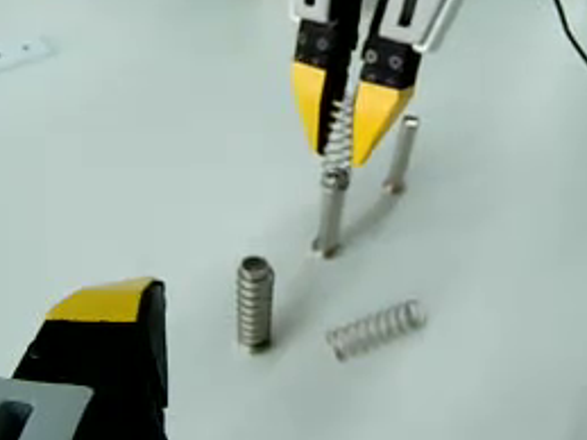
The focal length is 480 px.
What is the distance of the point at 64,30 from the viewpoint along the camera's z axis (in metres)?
0.48

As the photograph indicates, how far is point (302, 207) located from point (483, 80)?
323 mm

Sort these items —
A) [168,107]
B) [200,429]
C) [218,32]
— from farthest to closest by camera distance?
1. [218,32]
2. [168,107]
3. [200,429]

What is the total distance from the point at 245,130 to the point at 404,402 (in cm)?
24.3

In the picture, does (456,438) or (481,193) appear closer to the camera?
(456,438)

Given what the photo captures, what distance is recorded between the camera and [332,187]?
0.819 ft

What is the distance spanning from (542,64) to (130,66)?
533 mm

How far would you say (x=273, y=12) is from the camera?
60.1cm

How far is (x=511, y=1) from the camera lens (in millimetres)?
855

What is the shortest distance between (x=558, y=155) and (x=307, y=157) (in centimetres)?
23.4

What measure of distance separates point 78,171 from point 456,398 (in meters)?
0.27

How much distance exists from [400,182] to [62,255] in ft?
0.75

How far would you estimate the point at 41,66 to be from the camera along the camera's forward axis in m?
0.41

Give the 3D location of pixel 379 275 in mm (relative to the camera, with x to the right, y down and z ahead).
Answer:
(49, 33, 278)

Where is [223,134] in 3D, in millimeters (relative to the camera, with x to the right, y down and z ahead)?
(-55, -64, 370)

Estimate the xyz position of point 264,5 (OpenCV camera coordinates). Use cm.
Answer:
(-4.8, -29.3, 62.2)

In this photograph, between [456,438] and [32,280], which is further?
[32,280]

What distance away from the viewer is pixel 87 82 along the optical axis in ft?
1.32

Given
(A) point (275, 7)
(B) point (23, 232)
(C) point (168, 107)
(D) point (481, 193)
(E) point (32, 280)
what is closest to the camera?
(E) point (32, 280)

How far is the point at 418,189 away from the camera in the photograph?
0.34m

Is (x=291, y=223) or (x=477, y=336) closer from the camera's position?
(x=477, y=336)

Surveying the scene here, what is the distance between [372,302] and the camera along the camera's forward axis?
0.861 feet

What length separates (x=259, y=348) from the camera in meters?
0.23
